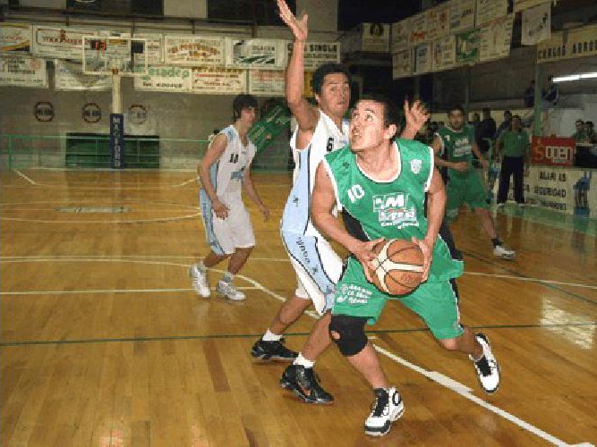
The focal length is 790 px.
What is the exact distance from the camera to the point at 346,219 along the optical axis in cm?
371

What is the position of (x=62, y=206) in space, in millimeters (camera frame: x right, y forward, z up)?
(-4264, 14496, 299)

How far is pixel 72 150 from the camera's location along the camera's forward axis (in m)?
28.3

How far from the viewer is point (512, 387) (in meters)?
4.37

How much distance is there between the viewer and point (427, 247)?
3.43m

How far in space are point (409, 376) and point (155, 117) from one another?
26.2 m

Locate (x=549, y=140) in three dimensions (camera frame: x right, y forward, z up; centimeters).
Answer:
(485, 1495, 161)

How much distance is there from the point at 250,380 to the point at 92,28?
25701mm

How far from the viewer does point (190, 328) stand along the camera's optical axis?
5.76 meters

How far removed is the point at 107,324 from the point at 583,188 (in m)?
10.2

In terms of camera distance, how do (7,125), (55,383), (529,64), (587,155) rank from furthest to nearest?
(7,125) → (529,64) → (587,155) → (55,383)

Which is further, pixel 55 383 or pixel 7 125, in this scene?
pixel 7 125

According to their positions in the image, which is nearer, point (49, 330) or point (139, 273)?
point (49, 330)

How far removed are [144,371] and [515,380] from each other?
85.2 inches

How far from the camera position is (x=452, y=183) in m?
9.78

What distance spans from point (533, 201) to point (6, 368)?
12.3 metres

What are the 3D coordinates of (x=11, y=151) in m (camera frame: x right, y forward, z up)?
(-9.79, 27.47, 2.46)

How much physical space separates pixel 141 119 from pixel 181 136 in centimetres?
155

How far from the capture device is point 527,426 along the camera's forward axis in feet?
12.2

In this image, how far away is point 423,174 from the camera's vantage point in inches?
140

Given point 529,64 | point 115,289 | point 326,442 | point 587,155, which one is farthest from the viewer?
point 529,64

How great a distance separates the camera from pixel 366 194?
3.52 m

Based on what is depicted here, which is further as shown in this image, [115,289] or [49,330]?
[115,289]
